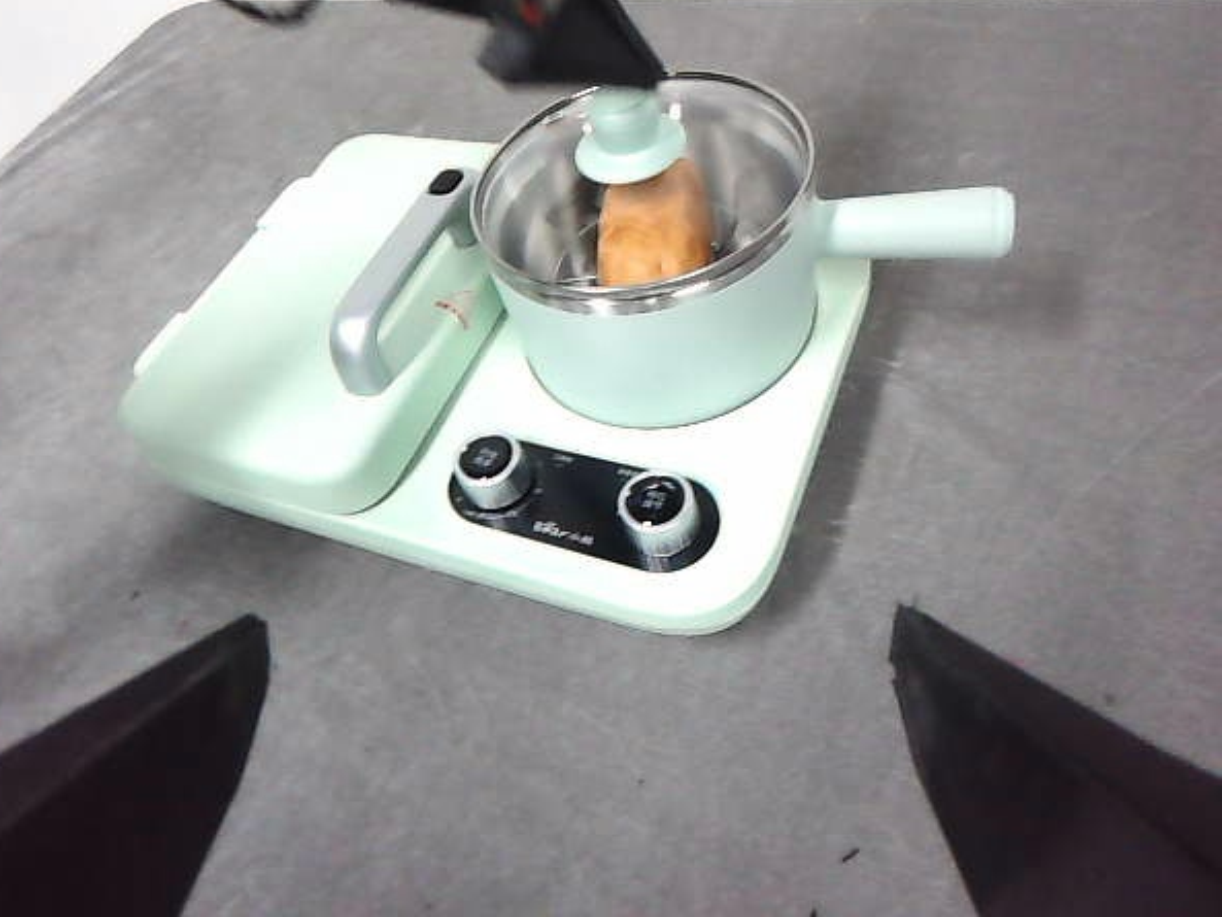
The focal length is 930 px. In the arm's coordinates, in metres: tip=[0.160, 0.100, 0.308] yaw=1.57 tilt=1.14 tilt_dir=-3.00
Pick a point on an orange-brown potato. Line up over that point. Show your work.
Orange-brown potato: pixel (650, 231)
Going straight down, the gripper lands: below the picture
Gap right in the picture ~ -0.009 m
Gap up in the picture ~ 0.277 m
Picture right, in the arm's axes = (cos(yaw), sin(yaw)) = (cos(1.57), sin(1.57)) = (0.001, 1.000)
Picture up, in the arm's axes = (-sin(yaw), cos(yaw)) = (-1.000, 0.001)
Move = gap right * picture right + gap up * picture up = -0.009 * (0.001, 1.000) + 0.277 * (-1.000, 0.001) = (-0.277, -0.009) m
Goal = tip + move = (0.160, 0.100) + (-0.277, -0.009) = (-0.117, 0.091) m
Length of the move = sqrt((-0.277)**2 + (-0.009)**2) = 0.277 m
Lined up before moving (within 0.02 m)? 0.277 >= 0.02, so no
